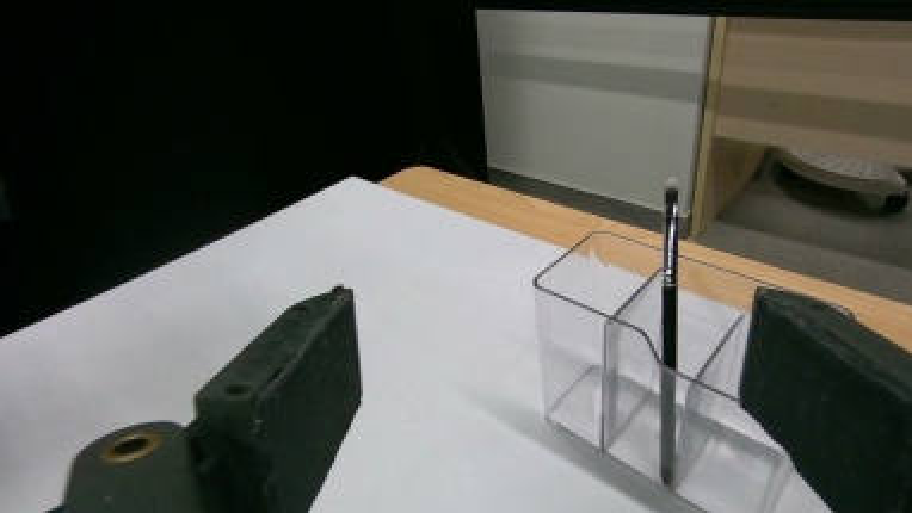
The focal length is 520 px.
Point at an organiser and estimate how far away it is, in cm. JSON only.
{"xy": [600, 285], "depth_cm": 29.1}
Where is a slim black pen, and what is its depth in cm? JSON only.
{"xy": [669, 304], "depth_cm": 25.4}
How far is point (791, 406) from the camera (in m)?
0.09
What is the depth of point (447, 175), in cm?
66.2
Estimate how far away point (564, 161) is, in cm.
171.2
